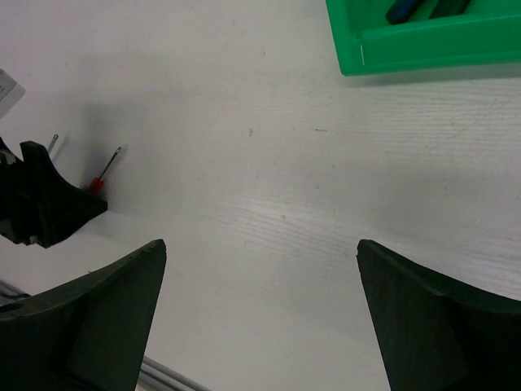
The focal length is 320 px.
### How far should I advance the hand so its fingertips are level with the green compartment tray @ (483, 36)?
3.5 inches along the approach axis.

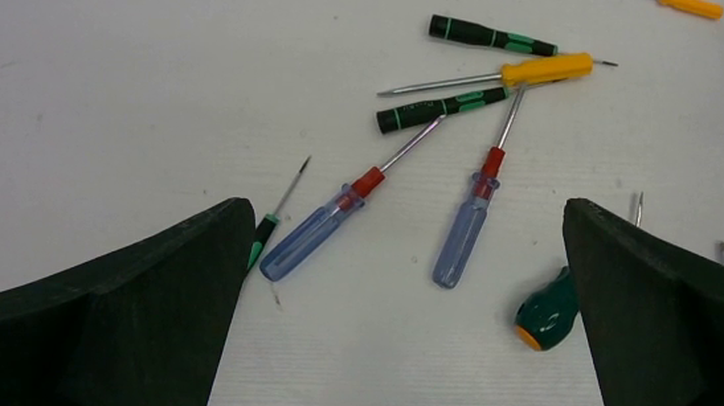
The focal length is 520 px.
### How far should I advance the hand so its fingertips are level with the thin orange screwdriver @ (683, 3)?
10.4 inches along the approach axis.

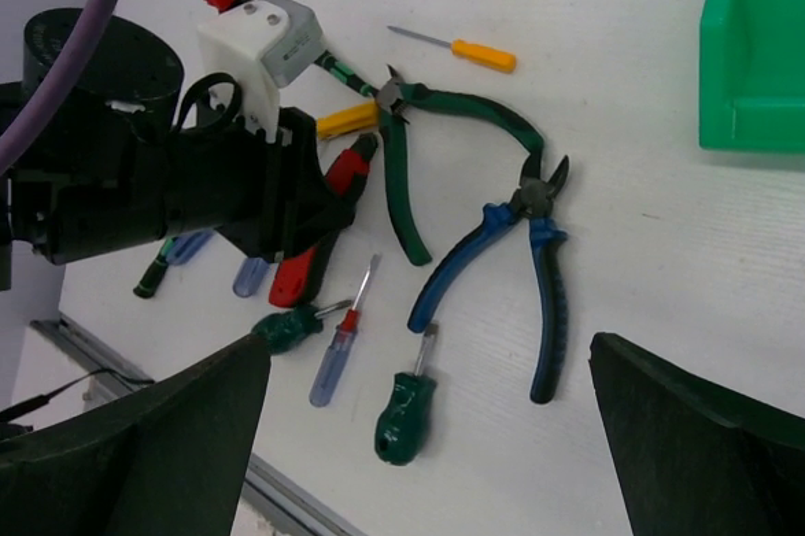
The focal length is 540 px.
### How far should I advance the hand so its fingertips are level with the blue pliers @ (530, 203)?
6.3 inches along the approach axis.

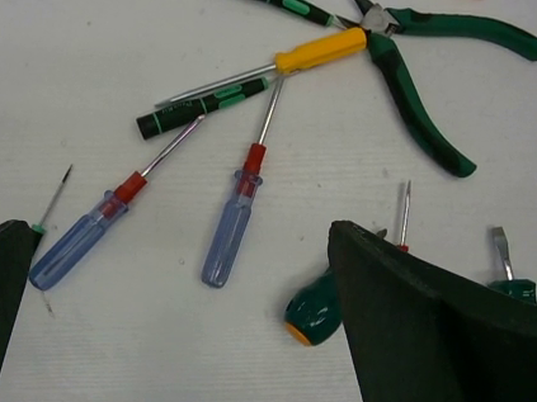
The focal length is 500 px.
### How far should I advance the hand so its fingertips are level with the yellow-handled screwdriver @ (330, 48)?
8.3 inches along the approach axis.

